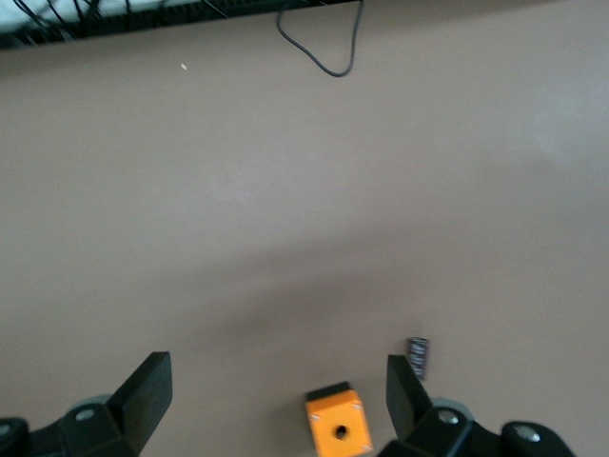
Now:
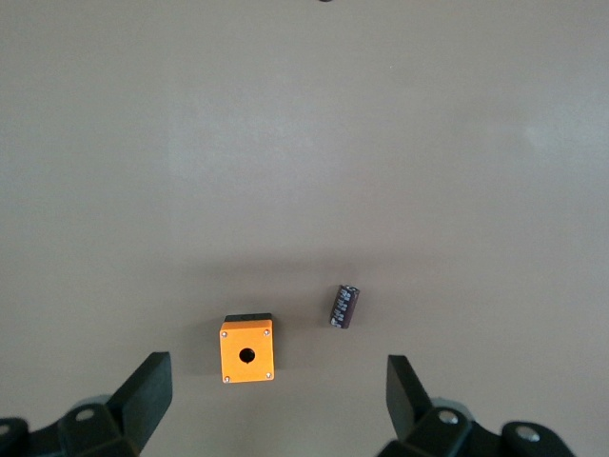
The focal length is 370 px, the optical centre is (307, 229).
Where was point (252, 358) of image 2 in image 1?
[347, 434]
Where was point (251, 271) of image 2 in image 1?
[322, 345]
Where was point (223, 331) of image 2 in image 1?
[311, 414]
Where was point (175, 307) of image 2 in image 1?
[255, 396]
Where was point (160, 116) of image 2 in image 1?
[207, 216]
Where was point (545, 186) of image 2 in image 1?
[578, 202]
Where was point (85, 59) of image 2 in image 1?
[126, 177]
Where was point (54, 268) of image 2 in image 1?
hidden
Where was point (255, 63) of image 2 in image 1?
[287, 146]
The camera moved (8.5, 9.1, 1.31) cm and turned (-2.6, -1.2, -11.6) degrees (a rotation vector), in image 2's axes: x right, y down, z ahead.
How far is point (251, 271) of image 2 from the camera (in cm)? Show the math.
In image 1: (322, 345)
Lens distortion: small
Corrected for the turn = (322, 345) rotated by (2.6, 1.2, 11.6) degrees = (308, 328)
Disparity in x = 308 - 251 = 57 px
Pixels from centre = 308 - 307 = 1 px
Depth = (focal length × move right - pixels from centre × move ahead) / disparity = (370 × 8.5 - 1 × 1.31) / 57 = (3145 - 1.31) / 57 = 3143.69 / 57 = 55.2 cm
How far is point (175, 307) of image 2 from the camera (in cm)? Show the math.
In image 1: (255, 396)
Lens distortion: small
Corrected for the turn = (255, 396) rotated by (2.6, 1.2, 11.6) degrees = (234, 363)
Disparity in x = 234 - 175 = 59 px
Pixels from centre = 234 - 307 = -73 px
Depth = (focal length × move right - pixels from centre × move ahead) / disparity = (370 × 8.5 - (-73) × 1.31) / 59 = (3145 - (-95.63)) / 59 = 3240.63 / 59 = 54.9 cm
